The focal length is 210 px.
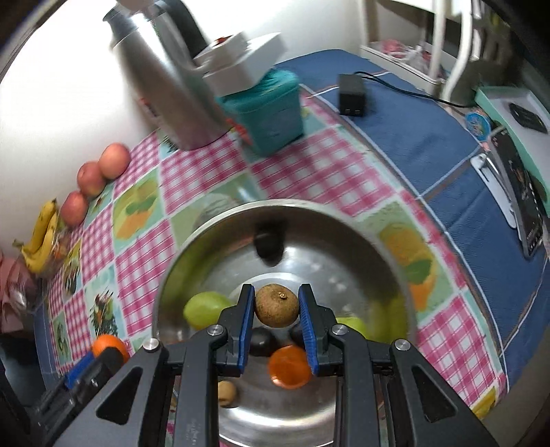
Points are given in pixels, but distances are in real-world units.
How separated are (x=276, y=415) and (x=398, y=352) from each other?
15.6cm

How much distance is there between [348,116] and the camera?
9.52 inches

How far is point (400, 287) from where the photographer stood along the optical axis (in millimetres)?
134

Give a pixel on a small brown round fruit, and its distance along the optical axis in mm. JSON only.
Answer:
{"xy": [277, 306], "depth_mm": 104}

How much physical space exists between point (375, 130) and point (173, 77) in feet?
0.862

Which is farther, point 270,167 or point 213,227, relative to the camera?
point 270,167

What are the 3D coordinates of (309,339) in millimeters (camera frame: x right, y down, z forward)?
(14, 41, 77)

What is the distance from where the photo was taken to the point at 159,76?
0.170m

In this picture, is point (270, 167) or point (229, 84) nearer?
point (229, 84)

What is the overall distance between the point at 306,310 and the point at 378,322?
10.0 centimetres

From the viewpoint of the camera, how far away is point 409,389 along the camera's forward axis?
0.042m

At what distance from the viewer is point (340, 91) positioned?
213 millimetres

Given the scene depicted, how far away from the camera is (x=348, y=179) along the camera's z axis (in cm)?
21.0

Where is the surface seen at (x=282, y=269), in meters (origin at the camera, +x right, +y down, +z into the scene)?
(0.008, 0.031, 0.195)

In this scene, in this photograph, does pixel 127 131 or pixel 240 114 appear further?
pixel 127 131

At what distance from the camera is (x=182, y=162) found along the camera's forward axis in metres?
0.282

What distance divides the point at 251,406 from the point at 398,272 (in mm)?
179

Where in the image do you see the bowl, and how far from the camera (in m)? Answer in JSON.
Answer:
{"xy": [344, 220], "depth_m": 0.163}

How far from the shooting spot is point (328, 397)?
0.142m
